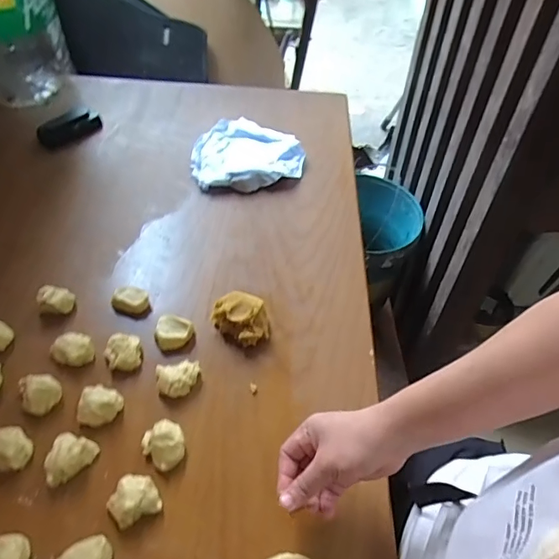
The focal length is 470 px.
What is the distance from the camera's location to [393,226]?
1.328 meters

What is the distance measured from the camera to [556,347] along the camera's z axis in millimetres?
366

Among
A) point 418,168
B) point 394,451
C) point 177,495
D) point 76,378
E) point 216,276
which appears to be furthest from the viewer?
point 418,168

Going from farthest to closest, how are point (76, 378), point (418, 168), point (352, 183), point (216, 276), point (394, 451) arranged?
1. point (418, 168)
2. point (352, 183)
3. point (216, 276)
4. point (76, 378)
5. point (394, 451)

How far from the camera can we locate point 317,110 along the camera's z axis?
35.12 inches

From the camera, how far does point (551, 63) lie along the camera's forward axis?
0.699 m

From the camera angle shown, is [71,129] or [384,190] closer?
[71,129]

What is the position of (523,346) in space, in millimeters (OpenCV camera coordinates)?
(194, 53, 376)

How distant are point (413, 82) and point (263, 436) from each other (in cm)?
118.5

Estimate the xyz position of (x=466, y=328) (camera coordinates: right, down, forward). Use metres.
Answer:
(0.526, 0.138, 1.334)

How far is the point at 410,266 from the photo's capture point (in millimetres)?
1224

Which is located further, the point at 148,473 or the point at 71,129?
the point at 71,129

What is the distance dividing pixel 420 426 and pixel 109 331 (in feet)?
1.275

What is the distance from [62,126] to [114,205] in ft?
0.746

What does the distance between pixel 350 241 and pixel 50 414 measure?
0.460m

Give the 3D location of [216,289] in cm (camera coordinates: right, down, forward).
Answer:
(-8.8, 1.3, 65.7)

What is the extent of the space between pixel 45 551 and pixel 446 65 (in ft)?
3.923

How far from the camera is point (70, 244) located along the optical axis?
0.663 metres

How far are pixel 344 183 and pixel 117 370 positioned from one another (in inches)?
18.25

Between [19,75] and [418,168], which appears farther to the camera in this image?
[418,168]

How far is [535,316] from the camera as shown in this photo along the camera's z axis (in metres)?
0.379

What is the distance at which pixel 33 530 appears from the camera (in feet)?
1.528

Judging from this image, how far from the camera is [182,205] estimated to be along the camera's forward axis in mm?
748
